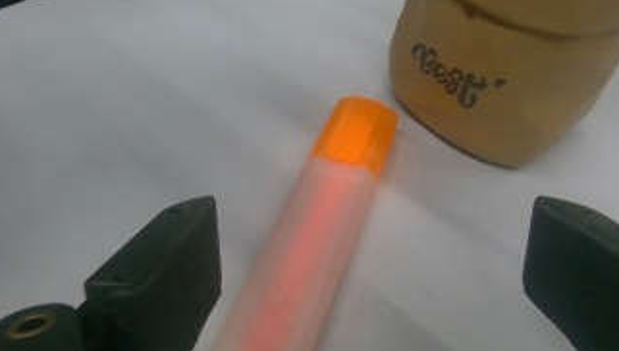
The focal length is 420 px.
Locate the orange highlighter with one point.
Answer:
(303, 270)

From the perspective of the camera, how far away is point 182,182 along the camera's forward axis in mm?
167

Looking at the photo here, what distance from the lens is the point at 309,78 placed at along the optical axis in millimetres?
206

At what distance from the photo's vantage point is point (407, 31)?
0.161 m

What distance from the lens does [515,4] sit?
4.65 inches

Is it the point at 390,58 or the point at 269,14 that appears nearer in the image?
the point at 390,58

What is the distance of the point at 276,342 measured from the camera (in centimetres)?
11.2

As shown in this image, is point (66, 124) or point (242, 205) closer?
point (242, 205)

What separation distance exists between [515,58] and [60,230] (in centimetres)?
16.6

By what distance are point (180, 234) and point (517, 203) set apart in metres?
0.127

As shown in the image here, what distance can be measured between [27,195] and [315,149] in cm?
11.3

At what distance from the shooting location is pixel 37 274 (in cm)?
14.3

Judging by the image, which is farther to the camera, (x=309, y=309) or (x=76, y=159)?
(x=76, y=159)

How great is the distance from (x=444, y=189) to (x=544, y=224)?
7.3 centimetres

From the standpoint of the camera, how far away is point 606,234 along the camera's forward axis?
74 millimetres

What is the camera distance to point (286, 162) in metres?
0.171

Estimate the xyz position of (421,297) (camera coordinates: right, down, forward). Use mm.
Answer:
(36, 39, 132)

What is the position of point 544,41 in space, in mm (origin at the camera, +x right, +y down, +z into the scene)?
(69, -39, 121)
